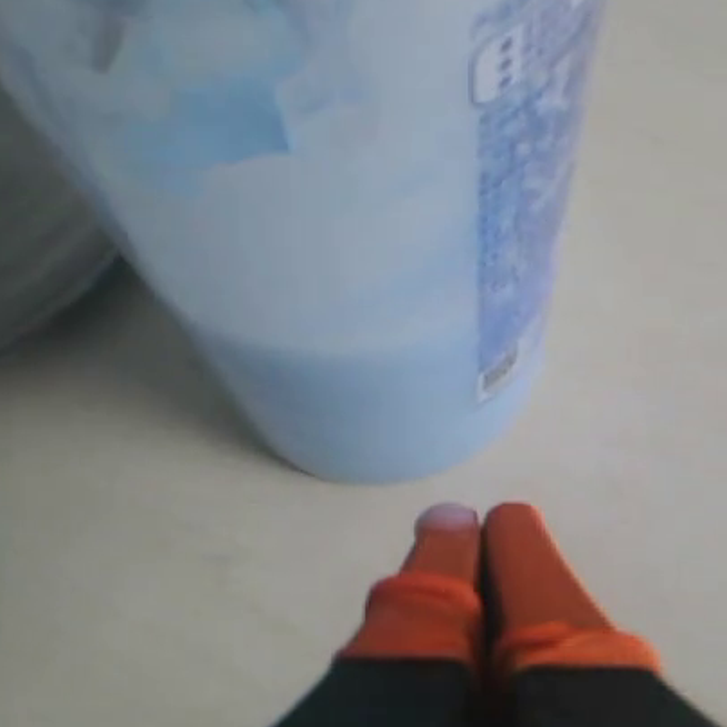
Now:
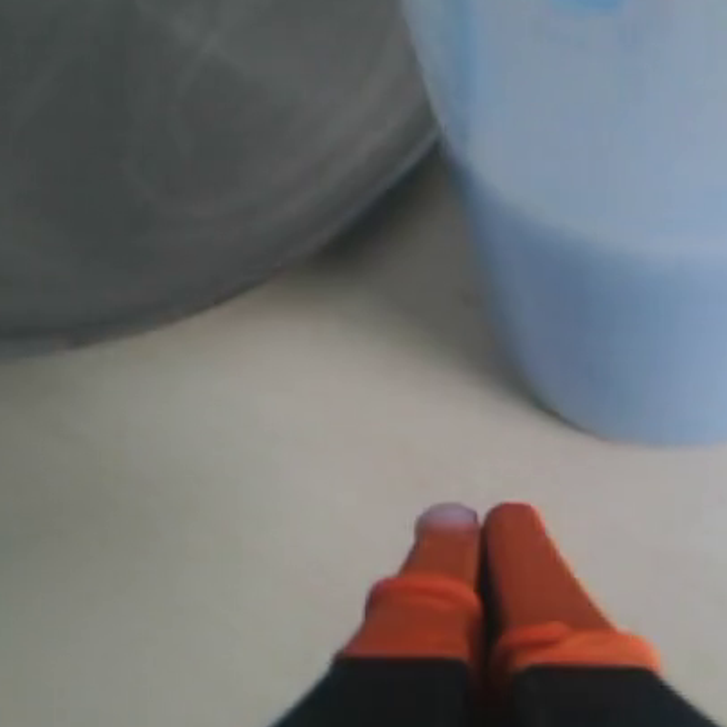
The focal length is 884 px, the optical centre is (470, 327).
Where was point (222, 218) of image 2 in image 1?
out of view
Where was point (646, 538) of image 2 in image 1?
[375, 568]
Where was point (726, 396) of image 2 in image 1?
[423, 441]
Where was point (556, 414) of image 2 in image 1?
[292, 465]
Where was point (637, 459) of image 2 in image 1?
[366, 498]
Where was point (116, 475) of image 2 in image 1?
out of view
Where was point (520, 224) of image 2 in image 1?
[199, 331]
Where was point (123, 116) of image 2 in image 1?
out of view
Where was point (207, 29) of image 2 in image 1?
out of view
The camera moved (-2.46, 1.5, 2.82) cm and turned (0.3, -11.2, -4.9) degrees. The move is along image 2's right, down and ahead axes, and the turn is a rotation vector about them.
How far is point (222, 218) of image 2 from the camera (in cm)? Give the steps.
In image 1: out of view, so can't triangulate
Depth ≈ 25.7 cm
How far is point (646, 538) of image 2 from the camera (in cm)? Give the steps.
In image 1: (375, 568)
Lens distortion: small
Without the rotation = (375, 568) rotated by (-0.3, 11.2, 4.9) degrees = (528, 570)
Parallax in x = 528 - 646 = -118 px
Pixels from centre = 528 - 470 = 58 px
Depth = (focal length * move right - pixels from centre * move ahead) / parallax = (884 * (-2.46) - 58 * 2.82) / (-118) = (-2174.64 - 163.56) / (-118) = -2338.2 / (-118) = 19.8 cm
